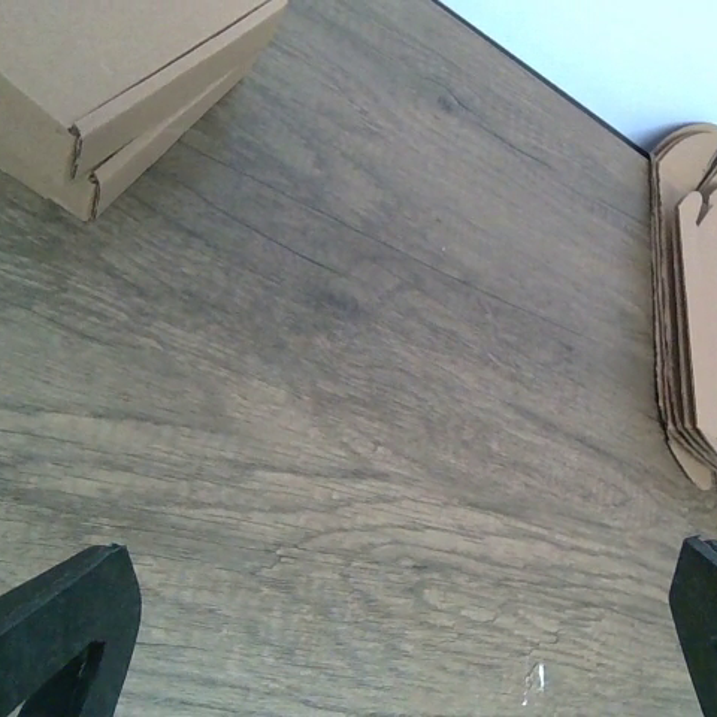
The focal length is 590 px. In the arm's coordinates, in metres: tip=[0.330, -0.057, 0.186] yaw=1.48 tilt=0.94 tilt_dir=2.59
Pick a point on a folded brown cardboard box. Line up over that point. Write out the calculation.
Folded brown cardboard box: pixel (82, 75)
Going straight down, the gripper lands at: (183, 587)
Error right in the picture ≈ -0.070 m
Error up in the picture ≈ 0.172 m
Picture right, in the arm's axes = (cos(yaw), sin(yaw)) = (cos(1.48), sin(1.48)) = (0.091, 0.996)
Picture up, in the arm's axes = (-sin(yaw), cos(yaw)) = (-0.996, 0.091)
Move = error right * picture right + error up * picture up = -0.070 * (0.091, 0.996) + 0.172 * (-0.996, 0.091) = (-0.178, -0.054) m
New position = tip + move = (0.330, -0.057) + (-0.178, -0.054) = (0.152, -0.111) m
Distance to move = sqrt((-0.178)^2 + (-0.054)^2) = 0.186 m
Lined up already (within 0.02 m)? 0.186 >= 0.02, so no
